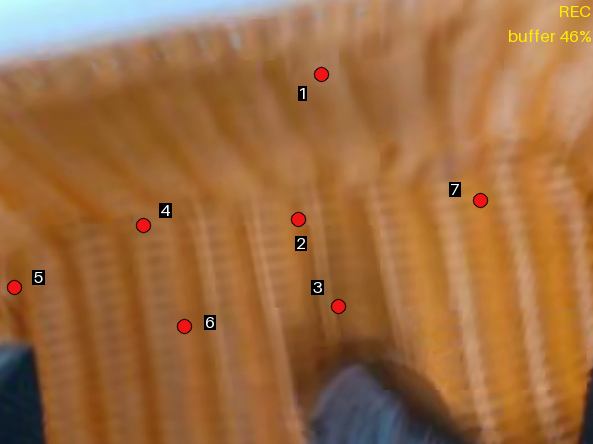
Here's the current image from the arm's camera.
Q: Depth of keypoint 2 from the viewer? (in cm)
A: Looks like 28.9 centimeters.
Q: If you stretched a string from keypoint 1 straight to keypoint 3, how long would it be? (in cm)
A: It comes to 9.6 centimeters.
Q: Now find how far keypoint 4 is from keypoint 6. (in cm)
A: The distance is about 4.1 centimeters.
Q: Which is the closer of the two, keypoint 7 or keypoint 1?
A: Going with keypoint 1.
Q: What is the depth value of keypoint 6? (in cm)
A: It's about 28.9 centimeters away.
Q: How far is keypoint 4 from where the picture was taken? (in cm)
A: Its depth is about 29.3 centimeters.
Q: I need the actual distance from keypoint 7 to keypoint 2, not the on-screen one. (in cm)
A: Roughly 6.7 centimeters.
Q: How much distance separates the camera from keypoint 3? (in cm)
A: It's roughly 28.6 centimeters from the lens.
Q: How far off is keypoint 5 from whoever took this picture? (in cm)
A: Looks like 29.5 centimeters.
